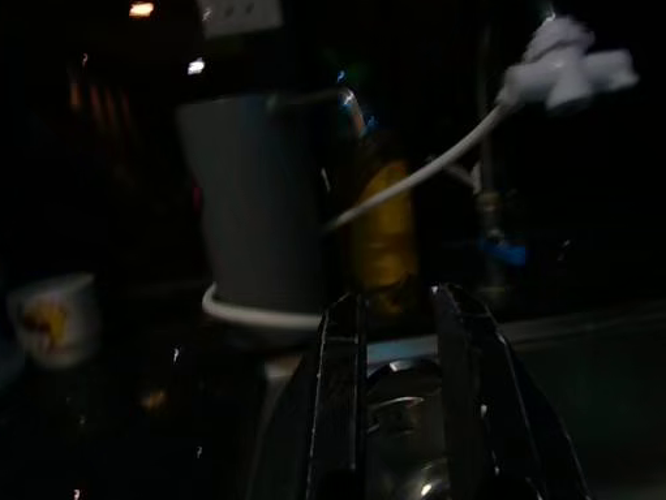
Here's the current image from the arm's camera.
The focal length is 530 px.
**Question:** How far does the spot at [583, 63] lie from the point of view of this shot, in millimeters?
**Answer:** 351 millimeters

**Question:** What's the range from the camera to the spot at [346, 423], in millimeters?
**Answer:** 71 millimeters

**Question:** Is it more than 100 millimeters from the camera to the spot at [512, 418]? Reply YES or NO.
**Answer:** NO

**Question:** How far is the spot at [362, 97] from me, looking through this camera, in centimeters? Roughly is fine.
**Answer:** 52 centimeters

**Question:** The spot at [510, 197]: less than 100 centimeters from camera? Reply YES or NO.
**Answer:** YES

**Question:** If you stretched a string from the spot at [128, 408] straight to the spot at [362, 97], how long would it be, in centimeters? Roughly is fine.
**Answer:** 35 centimeters

